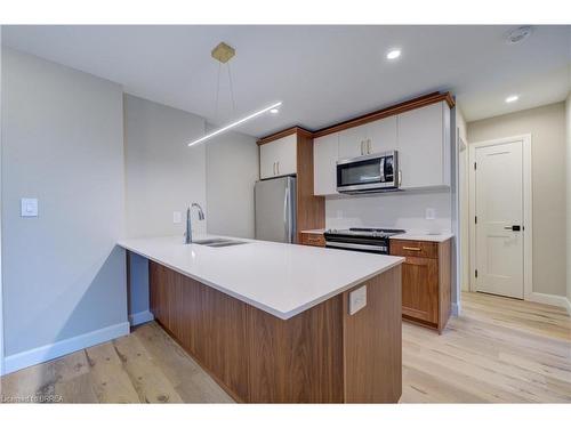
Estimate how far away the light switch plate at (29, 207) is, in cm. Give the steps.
Edges: (29, 197), (29, 217)
Actual span ≈ 14.0 cm
Apparent span = 217 - 197 = 20 px
Focal length ≈ 240 px
Depth = focal length · actual span / apparent span = 240 · 14.0 / 20 = 168.0 cm
